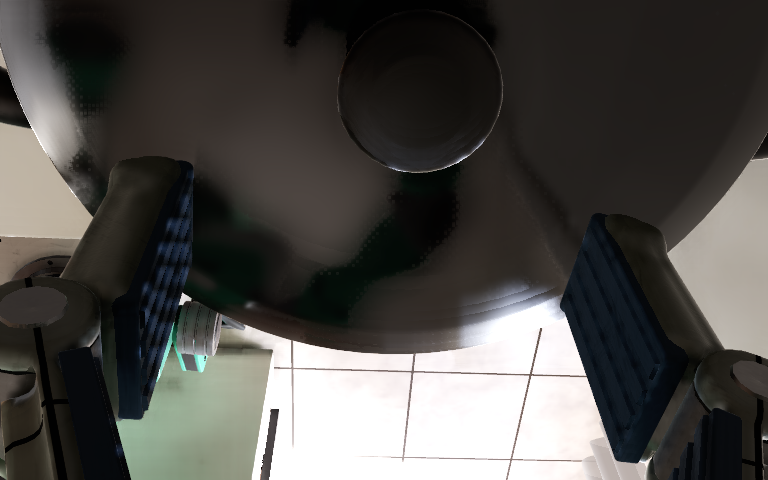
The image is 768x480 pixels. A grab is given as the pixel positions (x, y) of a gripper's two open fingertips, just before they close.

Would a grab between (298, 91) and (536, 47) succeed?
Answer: Yes

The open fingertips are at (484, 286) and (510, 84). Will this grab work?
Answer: No

